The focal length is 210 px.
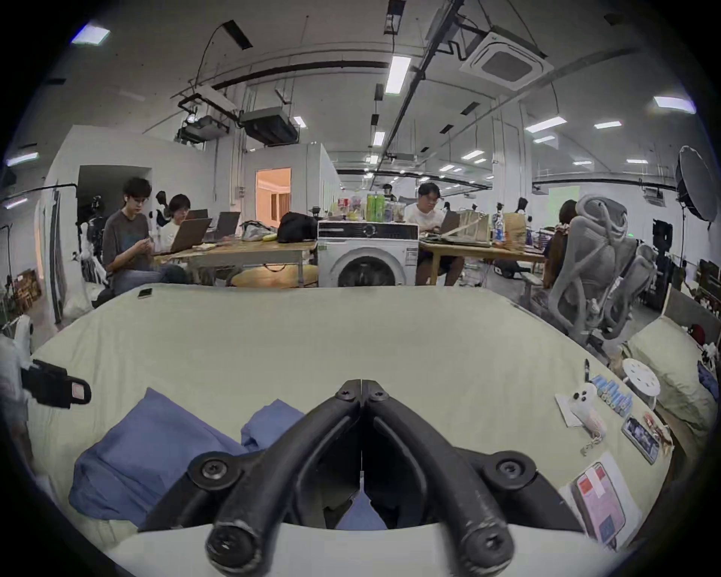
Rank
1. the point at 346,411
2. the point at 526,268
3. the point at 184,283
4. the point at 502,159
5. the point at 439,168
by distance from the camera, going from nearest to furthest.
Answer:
the point at 346,411 → the point at 184,283 → the point at 526,268 → the point at 502,159 → the point at 439,168

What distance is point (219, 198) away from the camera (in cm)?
470.4

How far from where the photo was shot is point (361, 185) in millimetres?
7318

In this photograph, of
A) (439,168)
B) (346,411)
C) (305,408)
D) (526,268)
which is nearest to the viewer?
(346,411)

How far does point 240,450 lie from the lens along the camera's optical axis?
0.662 ft

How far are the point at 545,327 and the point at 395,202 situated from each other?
41.05 inches

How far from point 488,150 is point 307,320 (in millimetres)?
7992

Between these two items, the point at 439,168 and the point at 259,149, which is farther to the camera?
the point at 439,168

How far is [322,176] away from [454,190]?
513.0 cm

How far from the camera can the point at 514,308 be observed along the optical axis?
724 mm

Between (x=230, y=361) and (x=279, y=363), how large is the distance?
4.64 inches

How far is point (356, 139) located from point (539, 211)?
644.6cm

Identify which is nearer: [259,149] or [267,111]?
[267,111]

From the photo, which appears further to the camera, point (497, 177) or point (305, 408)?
point (497, 177)

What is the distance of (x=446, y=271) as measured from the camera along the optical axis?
199.1 cm

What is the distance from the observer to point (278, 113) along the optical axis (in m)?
3.53

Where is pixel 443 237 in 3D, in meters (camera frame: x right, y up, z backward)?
(0.499, 0.306, -1.202)

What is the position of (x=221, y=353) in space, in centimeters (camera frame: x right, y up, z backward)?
(-32.6, -15.2, -41.9)

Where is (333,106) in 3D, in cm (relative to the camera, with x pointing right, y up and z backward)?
(-89.8, 605.1, -534.7)

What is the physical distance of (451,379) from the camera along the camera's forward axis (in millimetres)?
375

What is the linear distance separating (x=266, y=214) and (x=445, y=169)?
671.3cm

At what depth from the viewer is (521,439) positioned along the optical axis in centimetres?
21.5

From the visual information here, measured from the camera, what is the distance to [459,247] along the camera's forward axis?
1.15 m
